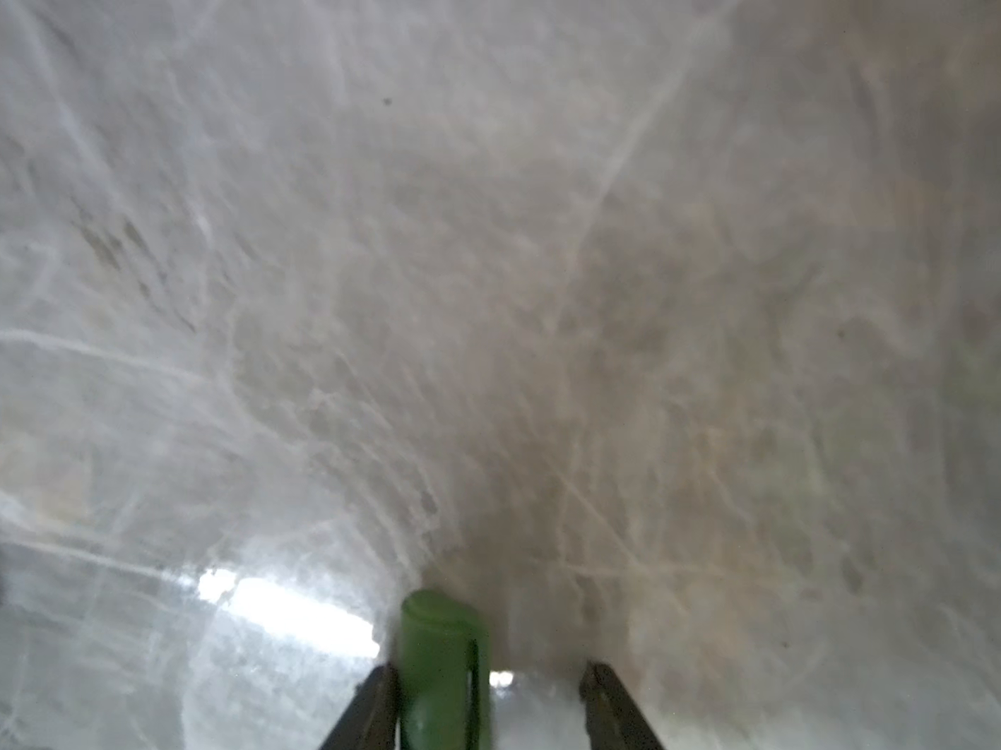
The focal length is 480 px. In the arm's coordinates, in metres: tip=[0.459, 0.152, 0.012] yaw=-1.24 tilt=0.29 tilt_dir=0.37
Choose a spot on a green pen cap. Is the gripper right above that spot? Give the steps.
Green pen cap: pixel (442, 705)
Where the gripper would land: (488, 693)
Offset right in the image ~ -0.009 m
Offset up in the image ~ 0.002 m
Image right, in the arm's axes = (cos(yaw), sin(yaw)) = (cos(-1.24), sin(-1.24)) = (0.325, -0.946)
Image up, in the arm's axes = (-sin(yaw), cos(yaw)) = (0.946, 0.325)
Move = offset right * image right + offset up * image up = -0.009 * (0.325, -0.946) + 0.002 * (0.946, 0.325) = (-0.001, 0.009) m
Goal = tip + move = (0.459, 0.152) + (-0.001, 0.009) = (0.458, 0.161) m
Distance to move = sqrt((-0.001)**2 + 0.009**2) = 0.009 m
Lined up (within 0.02 m)? 0.009 < 0.02, so yes
